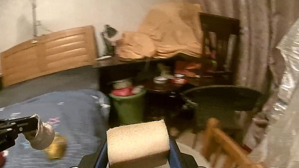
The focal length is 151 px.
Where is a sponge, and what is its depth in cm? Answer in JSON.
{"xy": [137, 148], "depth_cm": 10.9}
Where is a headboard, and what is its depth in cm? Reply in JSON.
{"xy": [47, 54], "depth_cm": 164.6}
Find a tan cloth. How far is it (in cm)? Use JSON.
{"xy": [168, 34], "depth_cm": 138.2}
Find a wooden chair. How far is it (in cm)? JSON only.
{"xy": [226, 144], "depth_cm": 36.5}
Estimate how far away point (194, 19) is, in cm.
127.7
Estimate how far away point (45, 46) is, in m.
1.612
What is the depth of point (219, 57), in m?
1.001
